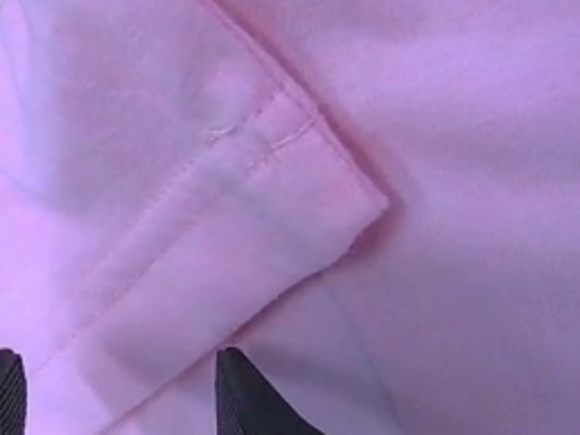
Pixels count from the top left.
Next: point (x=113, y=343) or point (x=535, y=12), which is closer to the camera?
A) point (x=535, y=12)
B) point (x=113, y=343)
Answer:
A
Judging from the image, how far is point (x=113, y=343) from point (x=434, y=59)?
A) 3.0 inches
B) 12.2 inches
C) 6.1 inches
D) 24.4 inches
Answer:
A
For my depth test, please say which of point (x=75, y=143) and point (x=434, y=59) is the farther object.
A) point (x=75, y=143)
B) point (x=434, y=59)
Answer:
A
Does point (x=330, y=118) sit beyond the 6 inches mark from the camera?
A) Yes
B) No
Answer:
B
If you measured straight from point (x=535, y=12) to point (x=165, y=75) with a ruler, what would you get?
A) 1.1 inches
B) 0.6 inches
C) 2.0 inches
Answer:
C
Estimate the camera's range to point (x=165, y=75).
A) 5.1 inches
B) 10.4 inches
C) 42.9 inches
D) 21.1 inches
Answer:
A
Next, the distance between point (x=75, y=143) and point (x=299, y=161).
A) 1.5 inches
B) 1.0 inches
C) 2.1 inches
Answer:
A
